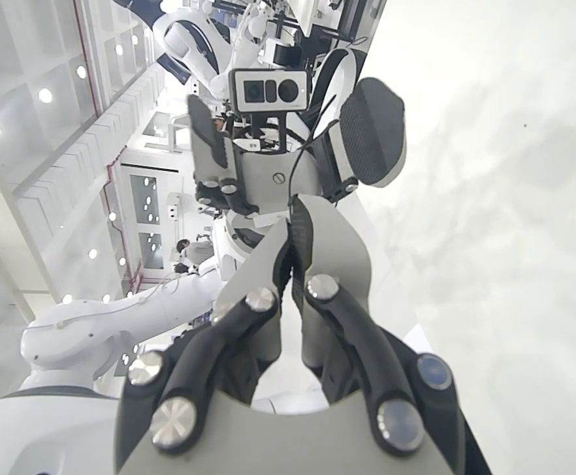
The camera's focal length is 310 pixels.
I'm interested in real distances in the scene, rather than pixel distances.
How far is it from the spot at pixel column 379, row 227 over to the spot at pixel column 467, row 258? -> 14.6 cm
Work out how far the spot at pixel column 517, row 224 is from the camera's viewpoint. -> 20.7 cm
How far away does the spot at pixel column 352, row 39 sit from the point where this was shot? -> 199.5 cm
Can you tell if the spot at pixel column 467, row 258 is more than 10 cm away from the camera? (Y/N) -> Y
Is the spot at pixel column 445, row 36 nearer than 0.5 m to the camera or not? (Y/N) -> Y
